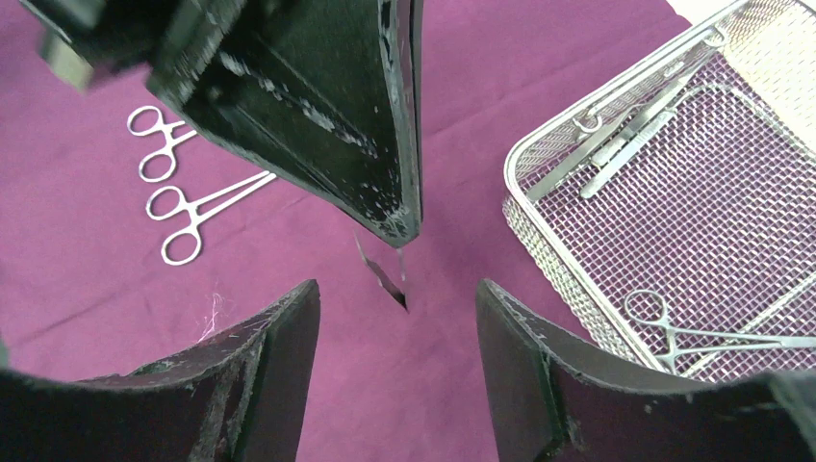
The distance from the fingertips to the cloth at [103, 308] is 0.279 m.
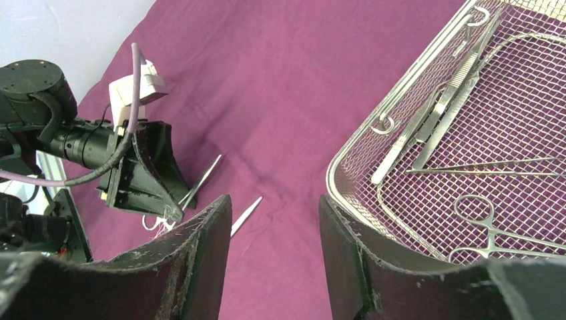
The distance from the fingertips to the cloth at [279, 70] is 0.284 m.
